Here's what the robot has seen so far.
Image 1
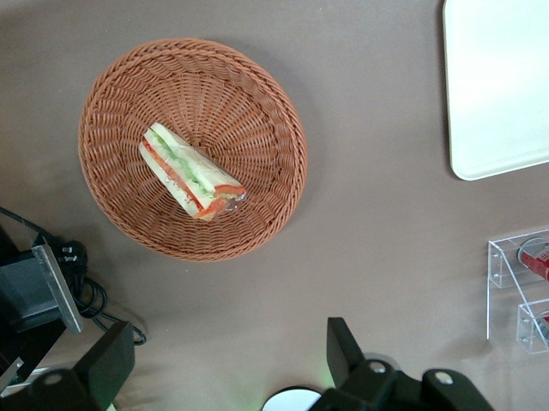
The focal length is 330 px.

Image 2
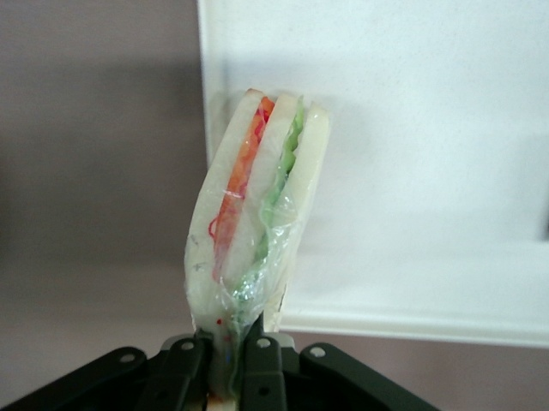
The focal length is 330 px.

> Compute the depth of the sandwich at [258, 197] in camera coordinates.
Approximately 13.7 centimetres
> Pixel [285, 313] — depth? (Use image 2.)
Approximately 27.0 centimetres
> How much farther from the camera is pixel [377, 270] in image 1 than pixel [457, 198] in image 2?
33.9 centimetres
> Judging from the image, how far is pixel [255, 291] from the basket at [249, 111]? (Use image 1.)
Approximately 29.8 centimetres
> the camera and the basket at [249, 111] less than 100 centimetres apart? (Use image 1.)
Yes
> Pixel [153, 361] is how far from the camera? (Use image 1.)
Approximately 62.1 centimetres
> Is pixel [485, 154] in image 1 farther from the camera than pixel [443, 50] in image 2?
Yes
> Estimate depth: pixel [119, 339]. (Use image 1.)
Approximately 12.8 centimetres
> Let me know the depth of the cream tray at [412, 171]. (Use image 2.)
Approximately 21.2 centimetres
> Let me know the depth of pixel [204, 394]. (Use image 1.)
Approximately 65.6 centimetres
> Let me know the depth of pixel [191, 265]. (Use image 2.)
Approximately 12.9 centimetres
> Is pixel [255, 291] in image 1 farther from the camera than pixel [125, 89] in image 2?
Yes
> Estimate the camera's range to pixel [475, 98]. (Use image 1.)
Approximately 45.4 centimetres
